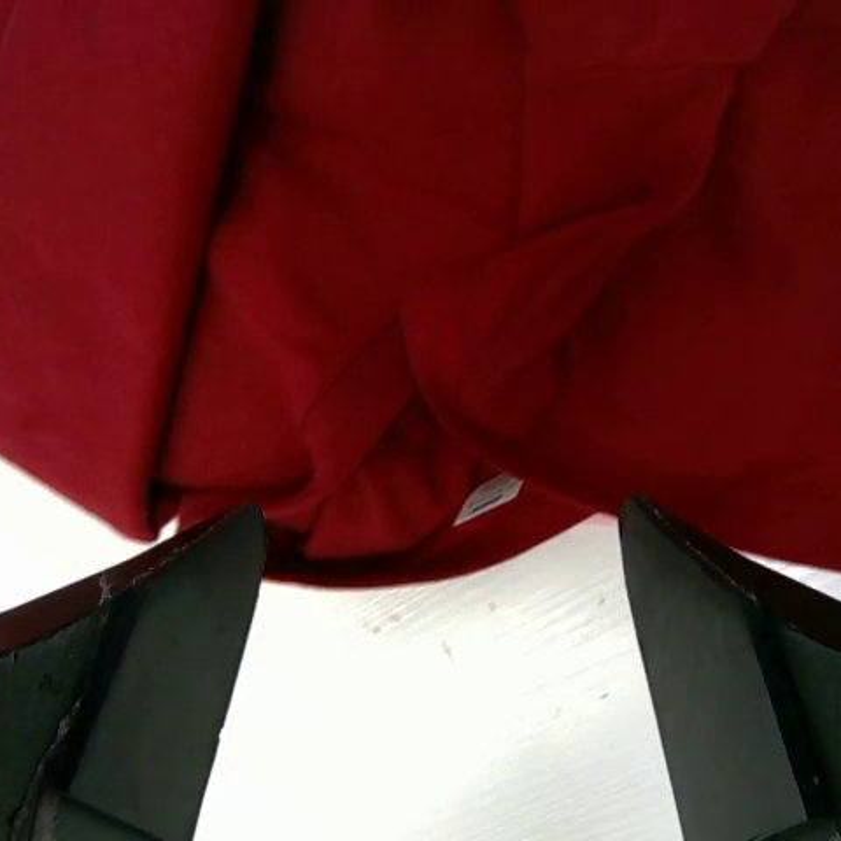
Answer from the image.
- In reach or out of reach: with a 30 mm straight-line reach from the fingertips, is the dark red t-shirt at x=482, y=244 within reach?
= Nope
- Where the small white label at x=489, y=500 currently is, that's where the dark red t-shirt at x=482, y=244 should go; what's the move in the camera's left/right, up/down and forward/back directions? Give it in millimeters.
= 3 to the right, then 74 down, then 43 forward
